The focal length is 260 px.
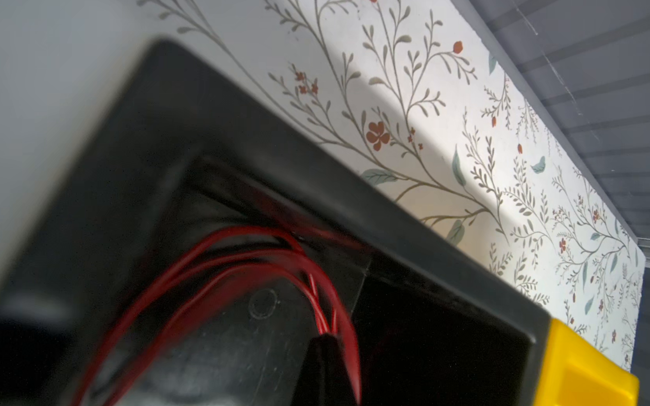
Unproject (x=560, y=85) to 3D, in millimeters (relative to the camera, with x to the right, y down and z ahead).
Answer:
(231, -107, 260)

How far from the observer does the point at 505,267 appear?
0.219 m

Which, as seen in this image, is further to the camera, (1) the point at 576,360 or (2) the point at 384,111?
(2) the point at 384,111

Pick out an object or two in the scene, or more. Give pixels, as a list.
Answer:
- red cable (350, 348)
- black bin (231, 123)

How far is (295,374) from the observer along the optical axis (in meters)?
0.123

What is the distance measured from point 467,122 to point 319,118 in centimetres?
12.0

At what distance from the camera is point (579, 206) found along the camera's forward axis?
0.291 m

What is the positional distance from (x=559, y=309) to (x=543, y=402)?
264 mm

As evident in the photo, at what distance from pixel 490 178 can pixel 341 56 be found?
14.8 centimetres

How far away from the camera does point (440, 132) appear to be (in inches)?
6.85

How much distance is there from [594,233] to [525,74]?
0.203 meters

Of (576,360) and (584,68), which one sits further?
(584,68)

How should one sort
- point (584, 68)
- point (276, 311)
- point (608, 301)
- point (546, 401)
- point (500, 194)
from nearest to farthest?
point (546, 401)
point (276, 311)
point (500, 194)
point (584, 68)
point (608, 301)

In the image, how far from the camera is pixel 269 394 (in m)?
0.117

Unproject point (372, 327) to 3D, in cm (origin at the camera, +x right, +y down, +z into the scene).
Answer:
(2.4, 5.8, 13.1)

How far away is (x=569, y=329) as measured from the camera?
0.090m

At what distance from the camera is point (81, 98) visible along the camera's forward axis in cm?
8.3

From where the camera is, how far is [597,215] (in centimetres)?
31.9
